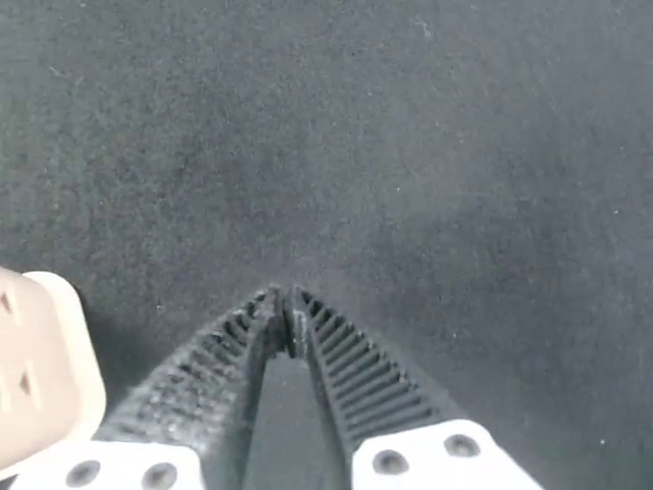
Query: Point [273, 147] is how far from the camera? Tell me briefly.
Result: Seen from the camera, point [273, 147] lies at a depth of 21.4 cm.
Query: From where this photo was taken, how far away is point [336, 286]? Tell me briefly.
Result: The camera sees point [336, 286] at a depth of 20.2 cm.
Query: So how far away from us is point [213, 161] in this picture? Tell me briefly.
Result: The distance between the lens and point [213, 161] is 21.1 cm.
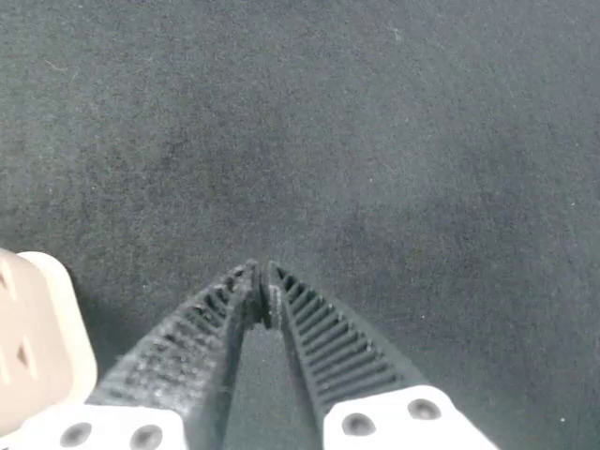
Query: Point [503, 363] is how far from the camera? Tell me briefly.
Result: Seen from the camera, point [503, 363] lies at a depth of 19.6 cm.
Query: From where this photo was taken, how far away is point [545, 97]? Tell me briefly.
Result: The camera sees point [545, 97] at a depth of 22.6 cm.
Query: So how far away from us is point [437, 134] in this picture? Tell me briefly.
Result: The distance between the lens and point [437, 134] is 21.9 cm.
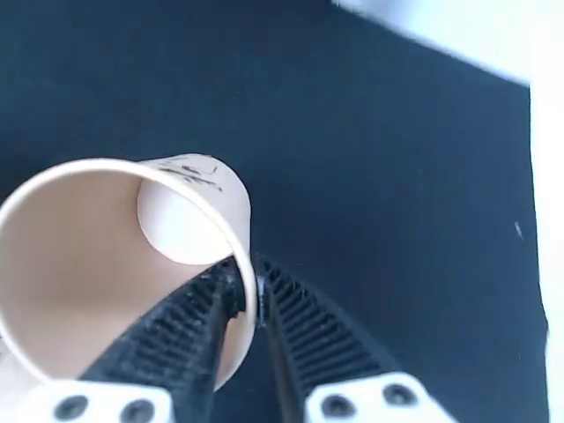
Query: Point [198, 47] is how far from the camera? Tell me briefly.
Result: Seen from the camera, point [198, 47] lies at a depth of 31.4 cm.
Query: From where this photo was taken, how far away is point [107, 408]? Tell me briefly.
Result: The camera sees point [107, 408] at a depth of 7.2 cm.
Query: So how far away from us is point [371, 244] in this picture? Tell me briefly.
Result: The distance between the lens and point [371, 244] is 33.9 cm.
